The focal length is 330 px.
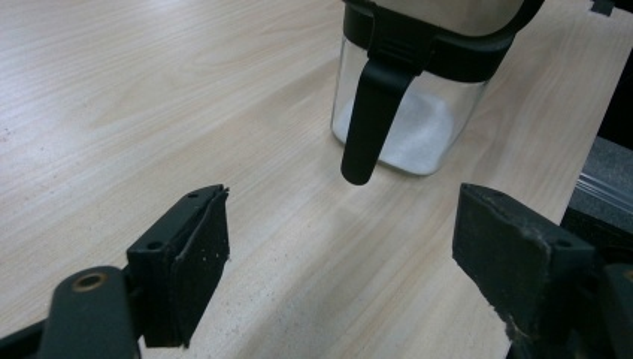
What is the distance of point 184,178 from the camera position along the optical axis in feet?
0.580

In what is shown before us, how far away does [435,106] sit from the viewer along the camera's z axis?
0.153 metres

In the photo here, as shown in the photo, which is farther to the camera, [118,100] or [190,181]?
[118,100]

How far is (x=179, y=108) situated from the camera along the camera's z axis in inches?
8.36

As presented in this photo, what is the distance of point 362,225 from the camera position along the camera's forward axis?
16.8cm

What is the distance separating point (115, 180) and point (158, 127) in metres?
0.043

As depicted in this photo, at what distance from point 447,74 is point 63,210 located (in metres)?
0.190

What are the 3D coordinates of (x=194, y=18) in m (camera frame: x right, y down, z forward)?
(-0.110, -0.146, 0.291)

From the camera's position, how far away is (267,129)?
207 mm

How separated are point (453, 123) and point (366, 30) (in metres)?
0.063

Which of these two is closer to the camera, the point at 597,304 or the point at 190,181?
the point at 597,304

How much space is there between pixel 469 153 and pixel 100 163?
22.1 centimetres

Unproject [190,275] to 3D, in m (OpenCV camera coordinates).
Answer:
(-0.028, 0.022, 0.072)

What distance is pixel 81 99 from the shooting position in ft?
0.690

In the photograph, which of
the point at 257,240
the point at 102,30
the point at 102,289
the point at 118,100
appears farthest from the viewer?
the point at 102,30

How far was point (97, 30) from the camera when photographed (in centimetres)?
26.5

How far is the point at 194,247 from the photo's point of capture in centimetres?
7.4

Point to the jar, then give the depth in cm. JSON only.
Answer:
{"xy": [418, 112], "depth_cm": 15.8}
